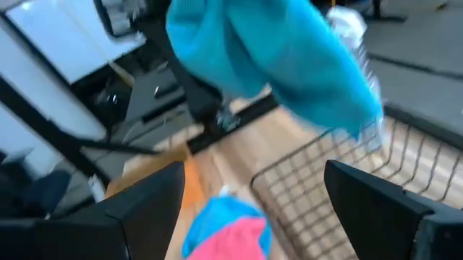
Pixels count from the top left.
Horizontally, the pink cloth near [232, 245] is offset from the gripper to the left.
The axial distance from the jaws to the pink cloth is 20.3 centimeters.
